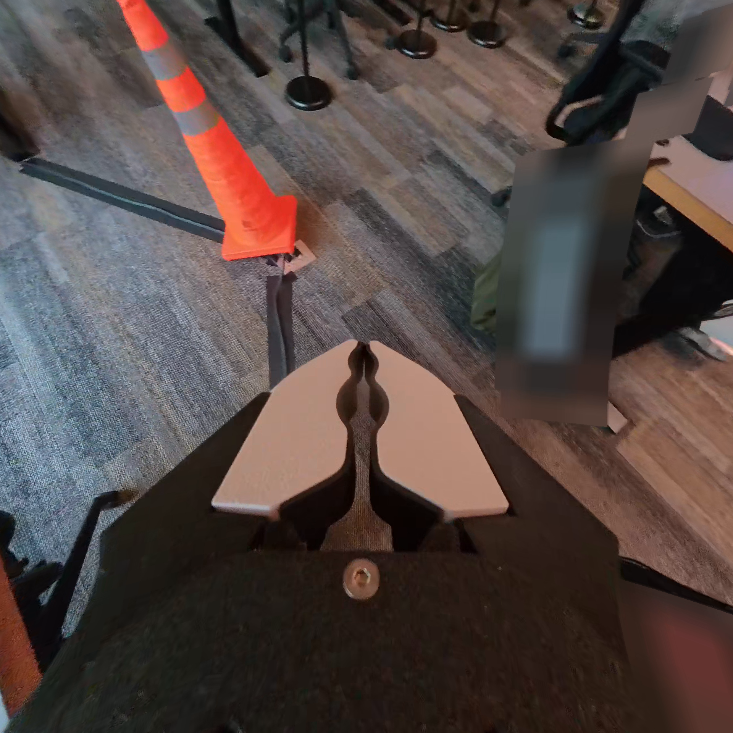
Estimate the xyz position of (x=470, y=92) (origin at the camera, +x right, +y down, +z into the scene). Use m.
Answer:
(0.593, -1.561, 1.753)

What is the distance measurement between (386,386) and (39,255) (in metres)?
1.783

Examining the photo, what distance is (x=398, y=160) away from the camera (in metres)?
1.539

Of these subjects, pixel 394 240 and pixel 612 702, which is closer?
pixel 612 702

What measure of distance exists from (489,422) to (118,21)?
9.849 feet

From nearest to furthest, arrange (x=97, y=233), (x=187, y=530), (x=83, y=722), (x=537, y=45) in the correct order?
(x=83, y=722) → (x=187, y=530) → (x=97, y=233) → (x=537, y=45)

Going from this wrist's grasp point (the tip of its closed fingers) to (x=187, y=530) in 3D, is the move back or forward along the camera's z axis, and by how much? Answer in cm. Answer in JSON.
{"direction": "back", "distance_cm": 8.5}

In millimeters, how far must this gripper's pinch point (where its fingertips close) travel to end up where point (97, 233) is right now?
1679

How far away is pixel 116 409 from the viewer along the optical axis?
105.1 cm

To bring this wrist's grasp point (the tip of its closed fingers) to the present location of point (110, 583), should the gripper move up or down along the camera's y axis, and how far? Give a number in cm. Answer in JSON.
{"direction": "down", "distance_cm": 4.6}

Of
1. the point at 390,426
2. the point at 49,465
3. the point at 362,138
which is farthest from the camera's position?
the point at 362,138

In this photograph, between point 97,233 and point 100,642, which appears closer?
point 100,642

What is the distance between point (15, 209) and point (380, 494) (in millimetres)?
2044

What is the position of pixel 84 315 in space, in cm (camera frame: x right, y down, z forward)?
(-105.6, -19.3, 115.4)

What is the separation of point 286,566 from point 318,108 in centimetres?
211.5

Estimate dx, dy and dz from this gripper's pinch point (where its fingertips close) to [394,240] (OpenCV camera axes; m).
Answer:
(0.125, -0.552, 1.228)

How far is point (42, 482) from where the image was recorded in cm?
97.4

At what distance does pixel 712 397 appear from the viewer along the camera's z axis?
1.210 meters

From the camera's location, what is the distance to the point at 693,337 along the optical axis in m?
1.171

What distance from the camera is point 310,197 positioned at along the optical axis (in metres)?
1.421

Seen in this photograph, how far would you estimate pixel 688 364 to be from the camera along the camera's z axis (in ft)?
4.107

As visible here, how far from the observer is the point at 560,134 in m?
1.151

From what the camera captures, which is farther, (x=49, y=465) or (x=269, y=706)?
(x=49, y=465)

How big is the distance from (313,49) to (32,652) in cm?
259.6

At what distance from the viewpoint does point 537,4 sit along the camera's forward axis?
6.946 feet

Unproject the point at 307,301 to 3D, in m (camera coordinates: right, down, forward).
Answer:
(-0.236, -0.261, 1.239)

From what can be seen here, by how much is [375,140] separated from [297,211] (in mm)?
609
